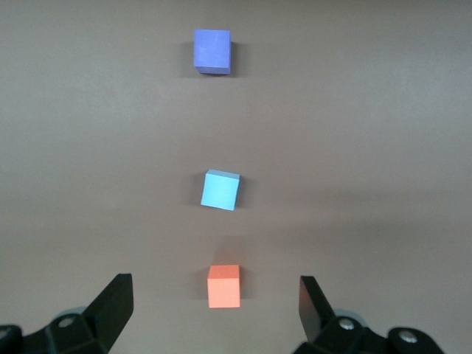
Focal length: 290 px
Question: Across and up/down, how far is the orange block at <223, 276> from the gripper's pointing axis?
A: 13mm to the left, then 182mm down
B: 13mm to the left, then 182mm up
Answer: A

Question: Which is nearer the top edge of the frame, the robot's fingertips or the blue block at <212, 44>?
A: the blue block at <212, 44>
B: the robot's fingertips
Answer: A

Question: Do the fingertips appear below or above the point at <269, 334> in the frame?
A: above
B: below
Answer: A

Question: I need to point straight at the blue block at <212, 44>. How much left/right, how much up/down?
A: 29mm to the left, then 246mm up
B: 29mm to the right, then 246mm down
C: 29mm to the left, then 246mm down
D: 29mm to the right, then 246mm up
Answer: A

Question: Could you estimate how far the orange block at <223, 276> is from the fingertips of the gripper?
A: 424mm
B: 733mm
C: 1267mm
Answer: A

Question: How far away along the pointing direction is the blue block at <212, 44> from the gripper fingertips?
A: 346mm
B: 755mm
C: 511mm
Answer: A

